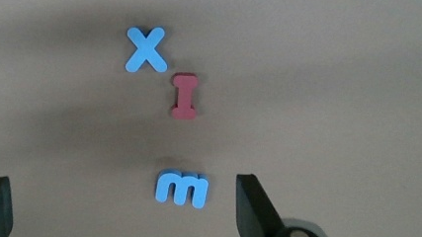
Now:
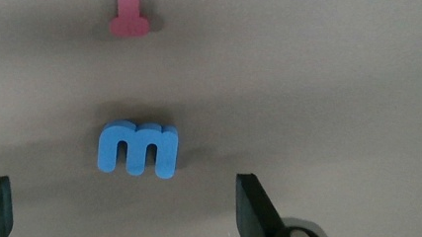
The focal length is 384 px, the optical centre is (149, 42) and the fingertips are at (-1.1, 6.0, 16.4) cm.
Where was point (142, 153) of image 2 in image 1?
[184, 191]
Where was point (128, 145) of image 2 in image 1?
[176, 186]
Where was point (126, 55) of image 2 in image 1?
[179, 129]
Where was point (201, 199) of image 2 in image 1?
[219, 223]
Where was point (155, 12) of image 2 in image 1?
[201, 104]
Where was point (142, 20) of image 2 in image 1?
[192, 109]
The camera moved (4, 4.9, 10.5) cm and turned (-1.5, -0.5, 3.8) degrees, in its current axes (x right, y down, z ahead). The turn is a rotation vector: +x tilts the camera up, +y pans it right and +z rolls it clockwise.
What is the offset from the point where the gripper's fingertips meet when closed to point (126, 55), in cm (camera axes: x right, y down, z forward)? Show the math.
Same point in image 1: (179, 129)
Lens distortion: small
With the camera's turn undone = (179, 129) rotated by (1.5, 0.5, -3.8) degrees = (188, 116)
Parallax in x = 188 - 126 = 62 px
Pixels from centre = 188 - 149 = 39 px
Depth = (focal length * move right - pixels from centre * move ahead) / parallax = (384 * 4 - 39 * 10.5) / 62 = (1536 - 409.5) / 62 = 1126.5 / 62 = 18.2 cm
Right of the camera = (x - centre x) * depth / focal length = (126 - 149) * 18.2 / 384 = -1.1 cm
Down from the camera = (y - centre y) * depth / focal length = (55 - 42) * 18.2 / 384 = 0.6 cm
From the fingertips = (right, down, depth) - fingertips = (-1.1, 0.6, 18.2) - (-1.1, 6.0, 16.4) = (0.0, -5.4, 1.8) cm
If I closed now, would that point be between the fingertips? no
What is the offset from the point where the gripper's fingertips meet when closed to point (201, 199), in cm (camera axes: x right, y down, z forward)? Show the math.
Same point in image 1: (219, 223)
Lens distortion: small, but there's too little parallax to triangulate reliably
Depth by eye ~ 18.9 cm
Right of the camera = (x - centre x) * depth / focal length = (201 - 149) * 18.9 / 384 = 2.6 cm
Down from the camera = (y - centre y) * depth / focal length = (199 - 42) * 18.9 / 384 = 7.7 cm
From the fingertips = (right, down, depth) - fingertips = (2.6, 7.7, 18.9) - (-1.1, 6.0, 16.4) = (3.7, 1.7, 2.5) cm
If I closed now, would that point be between the fingertips? no
